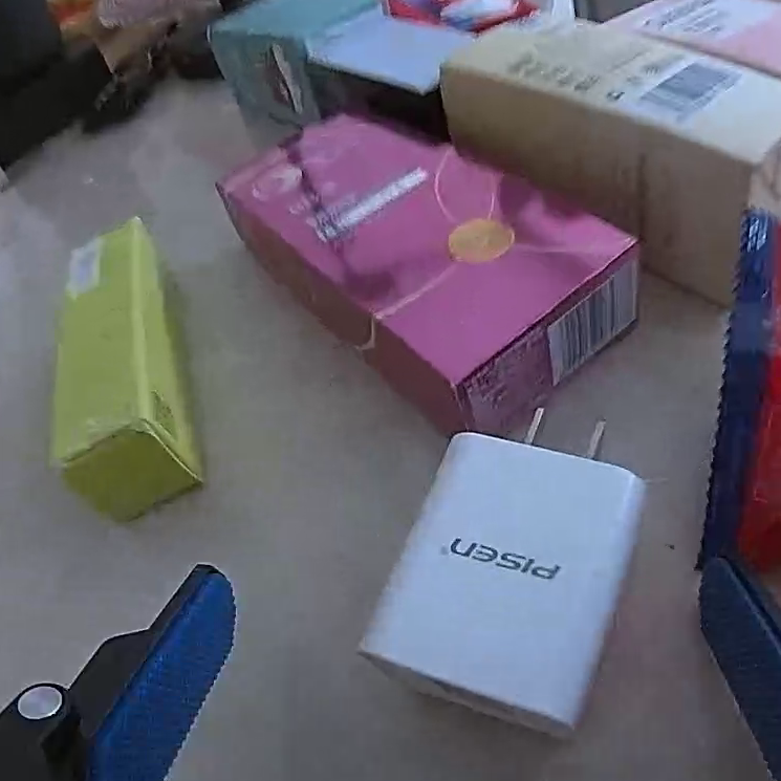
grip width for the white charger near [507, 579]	35 mm
